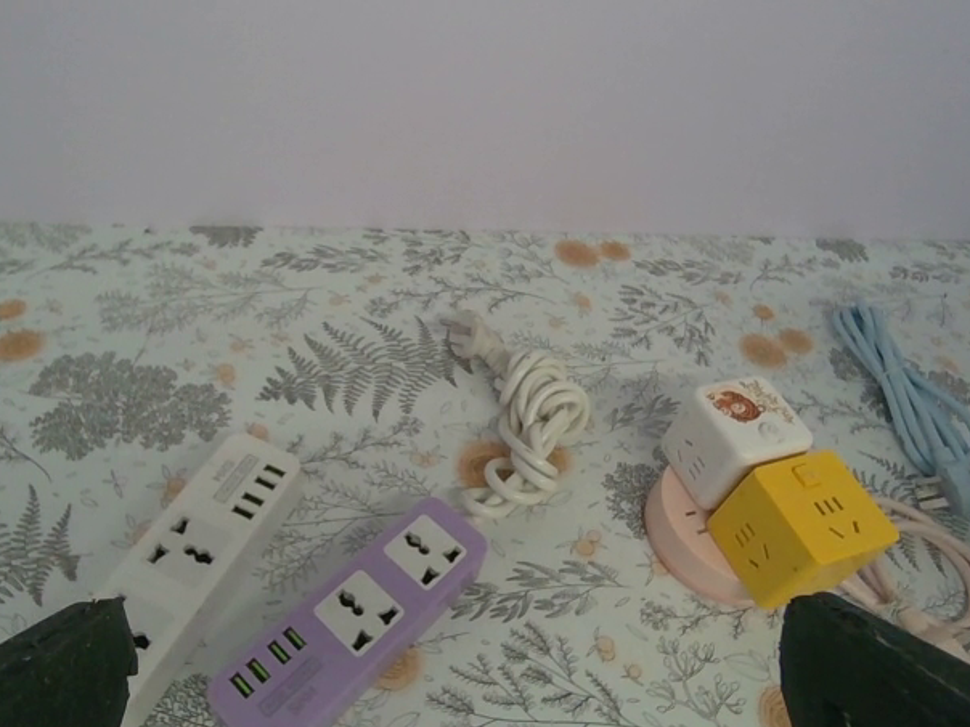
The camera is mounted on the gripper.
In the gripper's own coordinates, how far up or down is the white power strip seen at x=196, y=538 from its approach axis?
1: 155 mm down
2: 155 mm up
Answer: 1
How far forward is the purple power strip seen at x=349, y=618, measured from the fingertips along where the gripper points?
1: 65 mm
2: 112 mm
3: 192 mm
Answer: 3
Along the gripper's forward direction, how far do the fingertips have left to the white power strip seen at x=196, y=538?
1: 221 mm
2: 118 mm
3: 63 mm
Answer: 1
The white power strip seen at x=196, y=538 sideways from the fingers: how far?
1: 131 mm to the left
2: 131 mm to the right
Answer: 1
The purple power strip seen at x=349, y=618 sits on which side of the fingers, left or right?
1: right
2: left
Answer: 2
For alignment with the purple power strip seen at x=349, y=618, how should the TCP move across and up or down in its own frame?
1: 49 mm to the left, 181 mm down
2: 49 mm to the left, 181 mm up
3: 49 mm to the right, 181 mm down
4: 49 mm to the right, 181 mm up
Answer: 1
